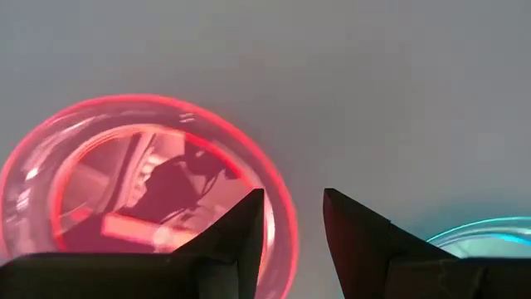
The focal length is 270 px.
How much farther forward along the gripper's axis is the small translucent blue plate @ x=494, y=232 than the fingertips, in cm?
3.4
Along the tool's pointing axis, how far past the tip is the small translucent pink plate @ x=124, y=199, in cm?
2.4
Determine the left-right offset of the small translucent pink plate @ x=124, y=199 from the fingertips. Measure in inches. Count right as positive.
-3.3
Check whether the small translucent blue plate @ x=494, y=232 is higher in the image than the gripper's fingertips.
no
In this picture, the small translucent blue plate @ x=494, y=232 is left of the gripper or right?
right
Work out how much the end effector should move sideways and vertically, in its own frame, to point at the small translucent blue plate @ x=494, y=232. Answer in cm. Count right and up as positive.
[12.1, -4.1]
